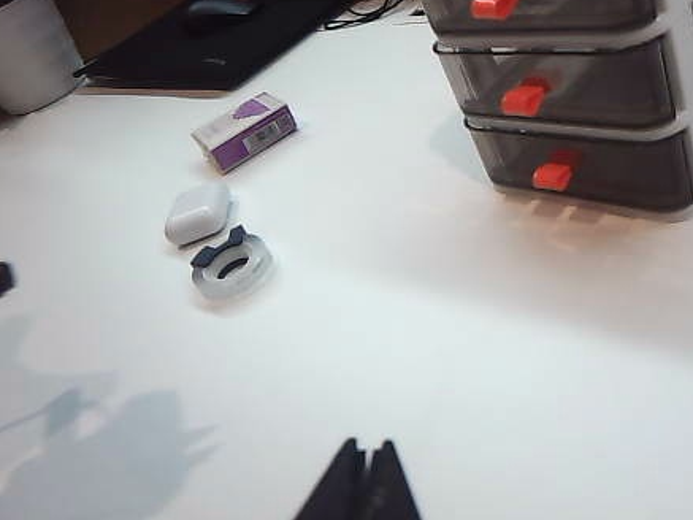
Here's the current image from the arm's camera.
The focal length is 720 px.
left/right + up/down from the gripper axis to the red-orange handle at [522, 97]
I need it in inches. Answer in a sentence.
The sideways and vertical offset from the gripper's axis to the red-orange handle at [522, 97] is 1.7 inches to the right and 2.5 inches down.
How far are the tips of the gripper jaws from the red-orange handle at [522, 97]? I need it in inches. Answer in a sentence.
The straight-line distance between the gripper tips and the red-orange handle at [522, 97] is 10.6 inches.
